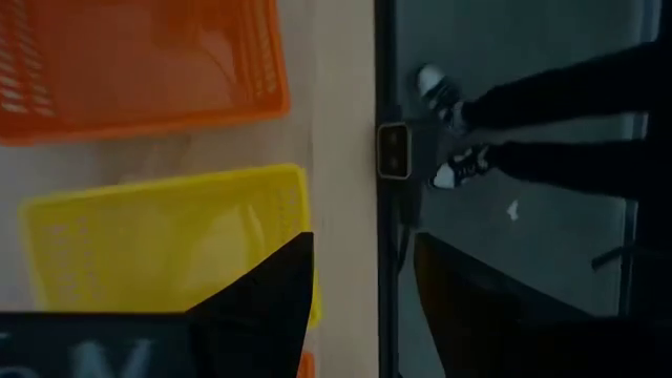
Q1. gripper moves left: farther from the yellow basket at <158, 247>?
A1. no

Q2. which way does the small clamp box at <392, 150> need to move to get to the yellow basket at <158, 247>? left or right?
A2. left

Q3. Does forward motion of 6 in put the gripper's fingertips on the far side of the point level with the yellow basket at <158, 247>?
A3. yes

Q4. To get the yellow basket at <158, 247> to the small clamp box at <392, 150>, which way does it have to go in the frame: down or up?
A4. up

